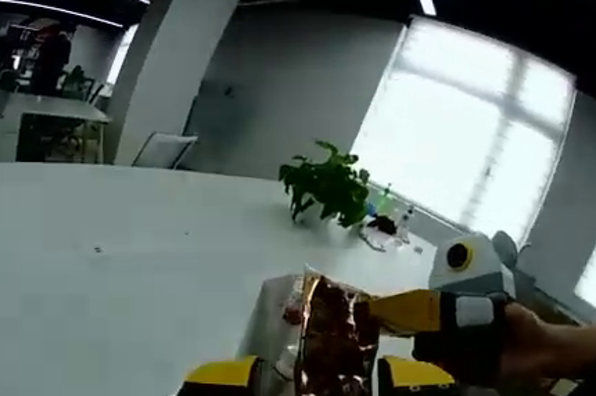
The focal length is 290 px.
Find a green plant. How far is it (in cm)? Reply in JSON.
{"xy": [331, 183], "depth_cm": 107.2}
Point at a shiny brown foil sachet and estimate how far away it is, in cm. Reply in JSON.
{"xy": [341, 333], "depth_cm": 14.0}
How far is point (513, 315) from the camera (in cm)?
20.5
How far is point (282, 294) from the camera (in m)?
0.315
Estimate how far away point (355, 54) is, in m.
2.580
